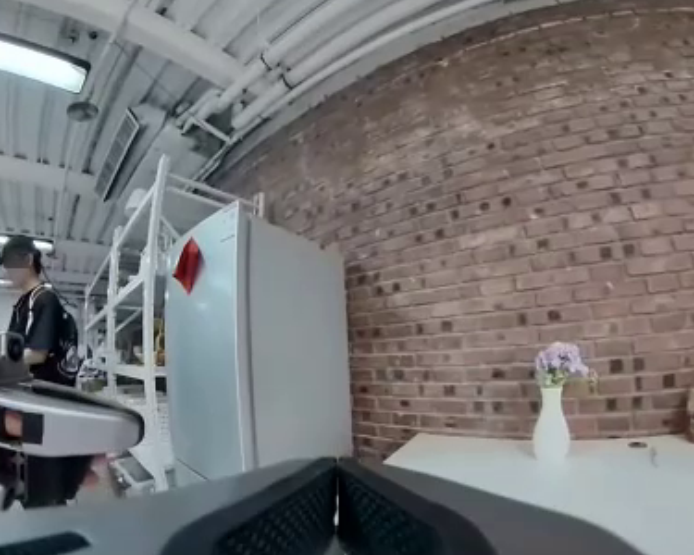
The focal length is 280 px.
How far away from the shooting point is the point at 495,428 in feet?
2.582

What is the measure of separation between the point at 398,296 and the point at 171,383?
0.935m

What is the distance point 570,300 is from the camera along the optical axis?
74.4cm

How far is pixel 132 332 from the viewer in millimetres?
2166

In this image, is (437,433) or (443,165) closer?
(437,433)

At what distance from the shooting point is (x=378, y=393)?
3.476ft

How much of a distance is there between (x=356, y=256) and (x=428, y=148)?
550 millimetres

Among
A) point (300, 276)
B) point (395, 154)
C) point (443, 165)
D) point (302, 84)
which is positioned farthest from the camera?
point (302, 84)

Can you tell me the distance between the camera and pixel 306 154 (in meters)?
1.562

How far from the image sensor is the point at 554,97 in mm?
855

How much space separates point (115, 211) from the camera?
293.0 cm

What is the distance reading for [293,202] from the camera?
1.549 meters

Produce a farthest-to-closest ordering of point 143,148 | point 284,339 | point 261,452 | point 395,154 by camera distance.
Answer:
point 143,148 → point 395,154 → point 284,339 → point 261,452

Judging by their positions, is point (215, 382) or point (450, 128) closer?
point (215, 382)

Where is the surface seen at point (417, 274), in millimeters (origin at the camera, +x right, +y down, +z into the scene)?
(269, -14, 1062)

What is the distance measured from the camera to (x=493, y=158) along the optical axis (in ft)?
3.166

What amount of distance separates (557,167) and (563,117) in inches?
8.57

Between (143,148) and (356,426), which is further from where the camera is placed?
(143,148)

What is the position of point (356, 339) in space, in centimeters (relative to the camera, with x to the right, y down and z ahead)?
(4.0, 26.2, 116.5)

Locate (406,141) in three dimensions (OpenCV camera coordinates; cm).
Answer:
(25.9, -60.5, 119.5)

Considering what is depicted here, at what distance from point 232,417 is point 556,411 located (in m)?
0.862

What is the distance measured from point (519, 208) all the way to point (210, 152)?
204.1cm

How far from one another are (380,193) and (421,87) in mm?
561
